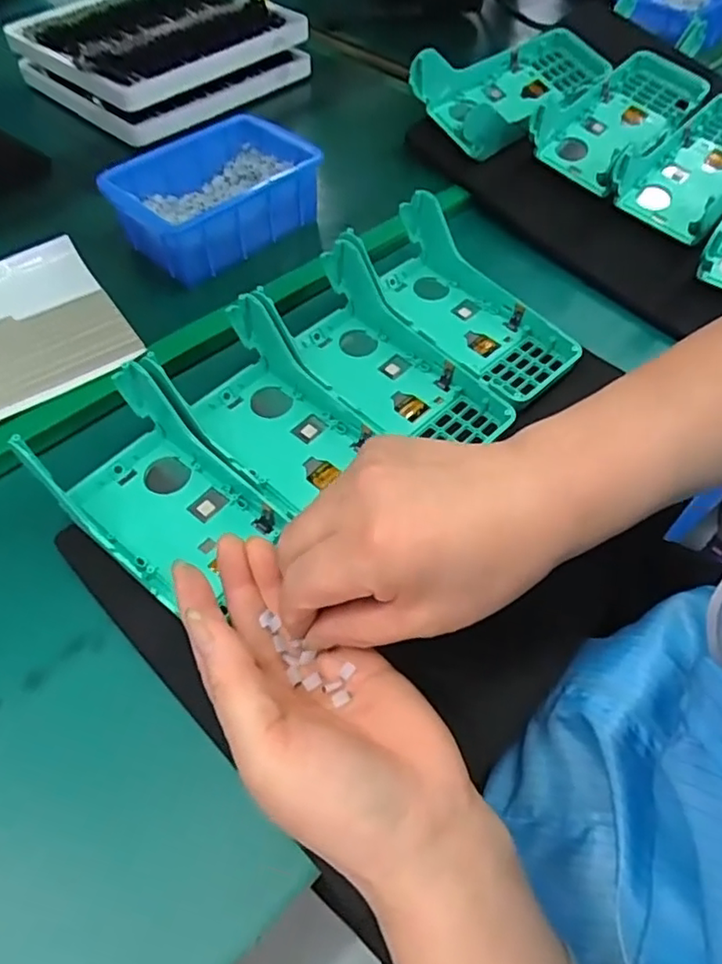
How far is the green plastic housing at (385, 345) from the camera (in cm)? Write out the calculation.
Endpoints: (324, 253), (495, 440)
True size: about 15.9 cm
Size in pixels = sqrt((495 - 324)^2 + (440 - 253)^2) = 253 px
Focal length: about 610 px
Depth = focal length * true size / size in pixels = 610 * 15.9 / 253 = 38.3 cm
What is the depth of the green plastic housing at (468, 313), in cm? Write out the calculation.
Endpoints: (399, 209), (561, 377)
True size: about 16.0 cm
Size in pixels = sqrt((561 - 399)^2 + (377 - 209)^2) = 233 px
Depth = focal length * true size / size in pixels = 610 * 16.0 / 233 = 41.9 cm
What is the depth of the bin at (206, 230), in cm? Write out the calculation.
Endpoints: (127, 239), (321, 151)
True size: about 16.7 cm
Size in pixels = sqrt((321 - 127)^2 + (239 - 151)^2) = 213 px
Depth = focal length * true size / size in pixels = 610 * 16.7 / 213 = 47.8 cm
